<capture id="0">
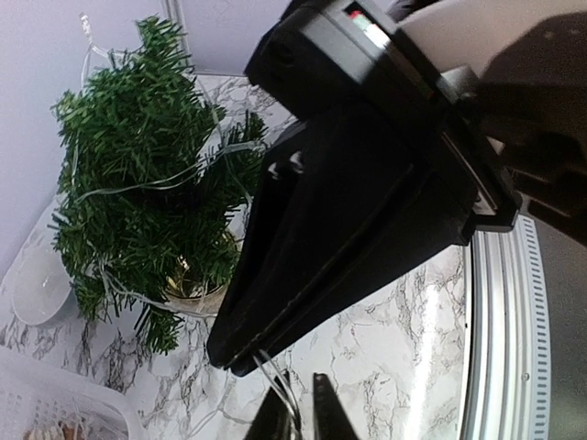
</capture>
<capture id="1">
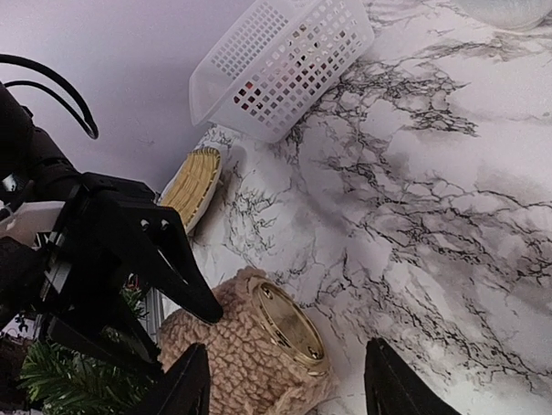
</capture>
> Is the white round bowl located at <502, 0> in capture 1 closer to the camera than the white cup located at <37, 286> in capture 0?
Yes.
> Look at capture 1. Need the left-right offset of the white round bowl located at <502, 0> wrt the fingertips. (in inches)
right: 6.3
